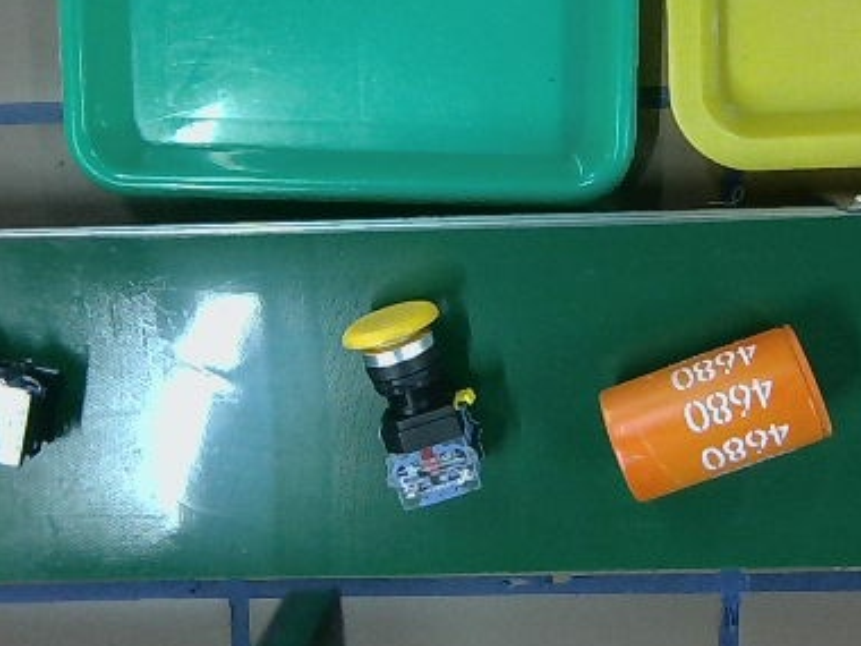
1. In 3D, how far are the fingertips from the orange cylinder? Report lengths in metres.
The fingertips are 0.249 m from the orange cylinder.
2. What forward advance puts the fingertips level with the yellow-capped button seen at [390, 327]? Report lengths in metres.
Approximately 0.254 m.
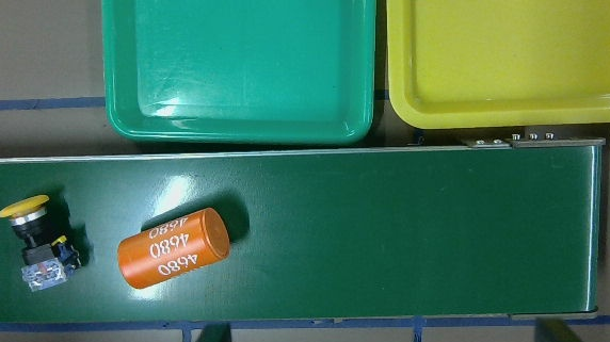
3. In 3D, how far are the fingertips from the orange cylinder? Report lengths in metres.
The fingertips are 0.282 m from the orange cylinder.
